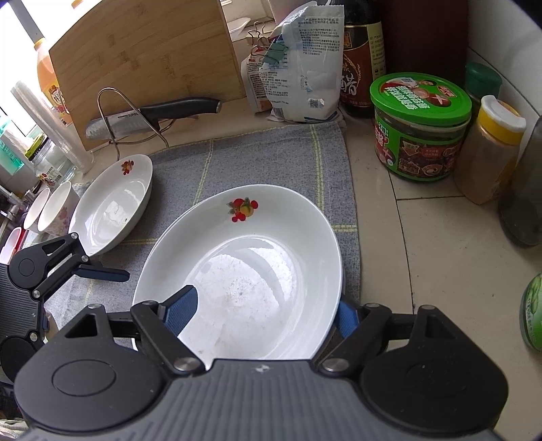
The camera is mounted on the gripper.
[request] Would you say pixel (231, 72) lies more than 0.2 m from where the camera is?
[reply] Yes.
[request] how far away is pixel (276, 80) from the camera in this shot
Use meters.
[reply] About 0.272 m.
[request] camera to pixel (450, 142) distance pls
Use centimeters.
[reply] Estimated at 16.2 cm.
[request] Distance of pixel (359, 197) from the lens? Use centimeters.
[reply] That's 22.8 cm.
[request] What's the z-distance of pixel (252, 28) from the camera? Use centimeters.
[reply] 29.8 cm.
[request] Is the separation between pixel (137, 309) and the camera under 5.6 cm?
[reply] No.
